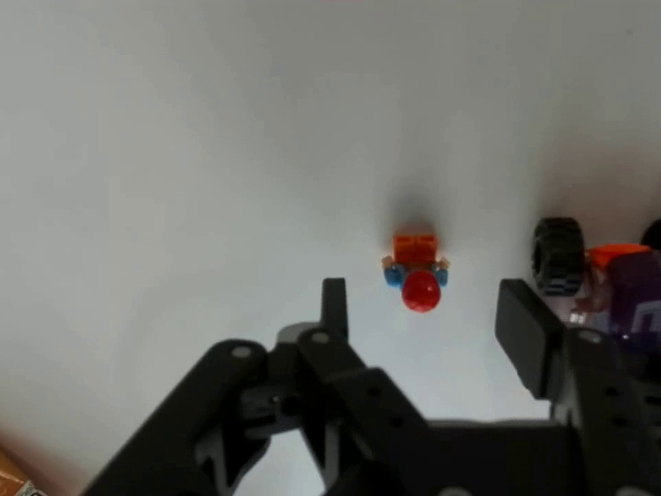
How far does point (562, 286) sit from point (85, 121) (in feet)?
0.565

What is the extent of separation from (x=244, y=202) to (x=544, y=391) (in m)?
0.116

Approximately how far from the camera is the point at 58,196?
18.9 cm

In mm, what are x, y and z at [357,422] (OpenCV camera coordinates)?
(5, 30, 87)

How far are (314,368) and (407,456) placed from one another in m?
0.038

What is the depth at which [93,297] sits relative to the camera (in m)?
0.207

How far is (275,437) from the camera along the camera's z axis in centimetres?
23.5

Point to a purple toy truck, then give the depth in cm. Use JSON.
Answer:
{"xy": [657, 295], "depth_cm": 14.7}

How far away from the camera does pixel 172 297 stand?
20.5 centimetres

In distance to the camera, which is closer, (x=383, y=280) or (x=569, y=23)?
(x=569, y=23)

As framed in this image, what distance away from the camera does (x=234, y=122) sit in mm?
174

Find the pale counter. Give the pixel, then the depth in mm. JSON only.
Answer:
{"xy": [130, 173], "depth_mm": 184}

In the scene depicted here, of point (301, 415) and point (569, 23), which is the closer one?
point (301, 415)

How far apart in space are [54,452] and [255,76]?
207 mm

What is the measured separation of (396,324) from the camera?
20.5 cm

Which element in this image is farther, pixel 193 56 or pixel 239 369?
pixel 193 56

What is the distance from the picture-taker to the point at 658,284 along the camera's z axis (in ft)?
0.481

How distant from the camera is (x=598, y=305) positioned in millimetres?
158

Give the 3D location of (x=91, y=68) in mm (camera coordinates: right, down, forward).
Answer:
(-80, -60, 169)
